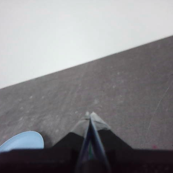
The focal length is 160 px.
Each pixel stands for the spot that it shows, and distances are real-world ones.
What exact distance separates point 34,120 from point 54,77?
300 mm

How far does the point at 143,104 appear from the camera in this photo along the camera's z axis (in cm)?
44.9

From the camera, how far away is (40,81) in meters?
0.885

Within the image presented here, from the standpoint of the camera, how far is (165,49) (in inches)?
24.61

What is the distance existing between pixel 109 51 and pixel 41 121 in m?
0.449

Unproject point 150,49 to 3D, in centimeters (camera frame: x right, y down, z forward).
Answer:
(26.9, -15.5, 67.5)

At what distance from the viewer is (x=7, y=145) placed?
0.527 metres

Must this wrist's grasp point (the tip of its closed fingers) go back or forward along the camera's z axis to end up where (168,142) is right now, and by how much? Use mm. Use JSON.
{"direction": "forward", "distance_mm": 203}

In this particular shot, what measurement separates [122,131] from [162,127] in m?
0.094

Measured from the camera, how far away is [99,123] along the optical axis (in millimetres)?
108

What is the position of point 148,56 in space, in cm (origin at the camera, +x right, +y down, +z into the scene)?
(24.7, -11.9, 63.8)

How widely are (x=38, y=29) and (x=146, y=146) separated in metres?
0.683

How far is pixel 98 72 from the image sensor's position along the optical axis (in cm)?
69.9

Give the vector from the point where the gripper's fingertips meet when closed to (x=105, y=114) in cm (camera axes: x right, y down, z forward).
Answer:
(5.2, 5.7, 34.8)

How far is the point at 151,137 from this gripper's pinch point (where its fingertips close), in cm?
28.2

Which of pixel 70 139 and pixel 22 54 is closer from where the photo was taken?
pixel 70 139

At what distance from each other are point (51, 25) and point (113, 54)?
32.0 cm

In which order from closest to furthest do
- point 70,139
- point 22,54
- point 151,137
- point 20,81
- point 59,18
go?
point 70,139
point 151,137
point 59,18
point 22,54
point 20,81

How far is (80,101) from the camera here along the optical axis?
585 millimetres

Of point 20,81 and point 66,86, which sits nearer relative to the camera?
point 66,86

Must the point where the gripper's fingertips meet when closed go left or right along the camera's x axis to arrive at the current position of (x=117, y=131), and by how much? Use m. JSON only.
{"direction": "right", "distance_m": 0.076}

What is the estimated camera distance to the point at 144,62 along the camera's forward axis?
617 mm

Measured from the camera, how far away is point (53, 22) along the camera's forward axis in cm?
74.7

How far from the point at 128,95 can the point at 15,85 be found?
0.737m

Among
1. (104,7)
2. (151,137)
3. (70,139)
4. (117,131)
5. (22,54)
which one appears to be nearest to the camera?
(70,139)

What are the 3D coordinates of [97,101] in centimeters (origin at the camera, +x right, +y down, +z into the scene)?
(3.6, 5.1, 54.3)

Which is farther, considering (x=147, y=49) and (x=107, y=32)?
(x=107, y=32)
